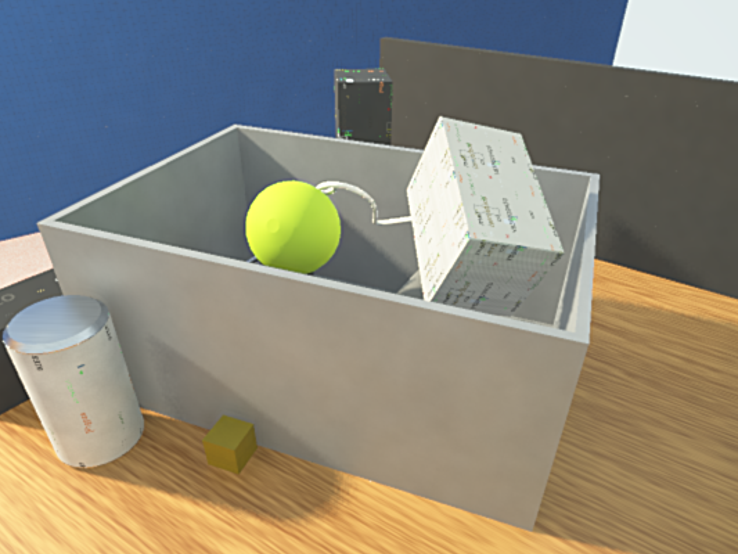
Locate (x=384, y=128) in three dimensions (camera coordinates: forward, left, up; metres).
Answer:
(0.710, -0.020, 0.193)

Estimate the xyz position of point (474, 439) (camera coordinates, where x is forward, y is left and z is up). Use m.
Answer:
(0.349, -0.069, -0.106)

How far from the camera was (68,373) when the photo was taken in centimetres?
36.7

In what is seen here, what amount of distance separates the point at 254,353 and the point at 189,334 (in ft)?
0.178

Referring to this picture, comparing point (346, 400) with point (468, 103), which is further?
point (468, 103)

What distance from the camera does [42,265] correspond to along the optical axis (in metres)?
2.414

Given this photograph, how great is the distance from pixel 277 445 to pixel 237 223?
0.293 m

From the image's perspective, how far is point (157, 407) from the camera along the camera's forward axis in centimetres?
46.4

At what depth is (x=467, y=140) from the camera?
0.408m

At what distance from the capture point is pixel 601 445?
44.0cm

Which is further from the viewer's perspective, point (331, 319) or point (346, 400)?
point (346, 400)

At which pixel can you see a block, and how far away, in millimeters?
(230, 443), 404 millimeters

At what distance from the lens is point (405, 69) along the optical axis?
3.184 ft

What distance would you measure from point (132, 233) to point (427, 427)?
30.5cm

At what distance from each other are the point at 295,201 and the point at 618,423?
0.330m

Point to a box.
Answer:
(479,219)

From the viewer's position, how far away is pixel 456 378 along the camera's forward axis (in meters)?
0.328

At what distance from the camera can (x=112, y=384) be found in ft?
1.301

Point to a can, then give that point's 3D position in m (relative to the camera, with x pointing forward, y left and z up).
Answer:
(76, 378), at (0.372, 0.200, -0.070)

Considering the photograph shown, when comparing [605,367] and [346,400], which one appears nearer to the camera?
[346,400]
